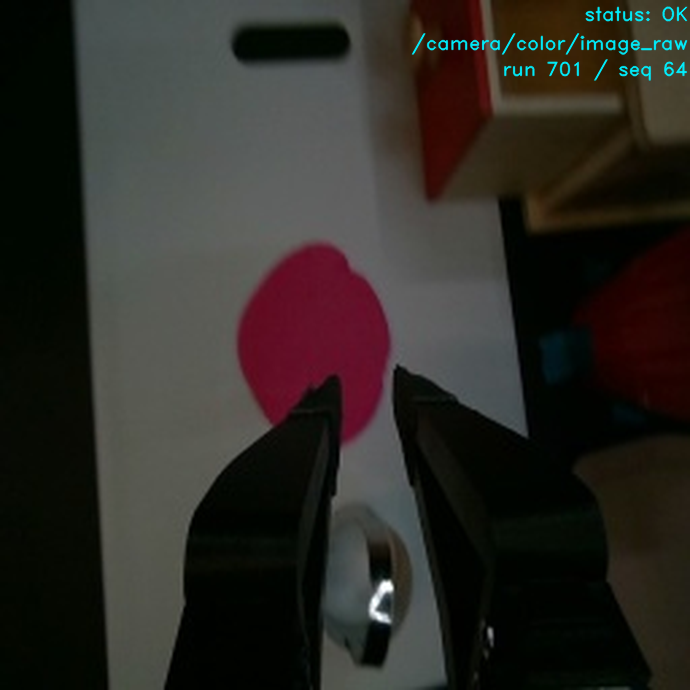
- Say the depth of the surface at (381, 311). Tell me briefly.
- Around 0.290 m.
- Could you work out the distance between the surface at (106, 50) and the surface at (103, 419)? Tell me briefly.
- Just about 0.179 m.
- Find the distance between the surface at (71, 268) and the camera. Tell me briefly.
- Its depth is about 0.255 m.
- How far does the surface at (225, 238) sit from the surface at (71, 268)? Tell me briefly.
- roughly 0.093 m
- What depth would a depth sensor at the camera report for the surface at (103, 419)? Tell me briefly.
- Approximately 0.250 m.
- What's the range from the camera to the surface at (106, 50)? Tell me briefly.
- Maybe 0.272 m.
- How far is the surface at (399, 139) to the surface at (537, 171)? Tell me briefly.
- Roughly 0.096 m.
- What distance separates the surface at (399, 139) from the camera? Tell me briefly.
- It's roughly 0.307 m from the lens.
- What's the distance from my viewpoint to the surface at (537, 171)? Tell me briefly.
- It's roughly 0.275 m from the lens.
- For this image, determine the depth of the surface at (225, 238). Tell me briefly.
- It's 0.275 m away.
